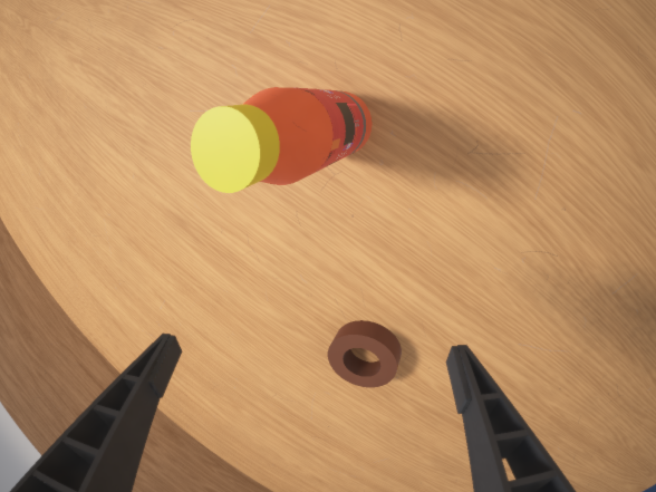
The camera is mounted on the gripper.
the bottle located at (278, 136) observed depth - 11.1 centimeters
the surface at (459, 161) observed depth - 19.1 centimeters
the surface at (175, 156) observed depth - 26.8 centimeters
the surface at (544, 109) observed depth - 15.8 centimeters
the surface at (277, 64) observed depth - 20.5 centimeters
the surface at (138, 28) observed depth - 22.9 centimeters
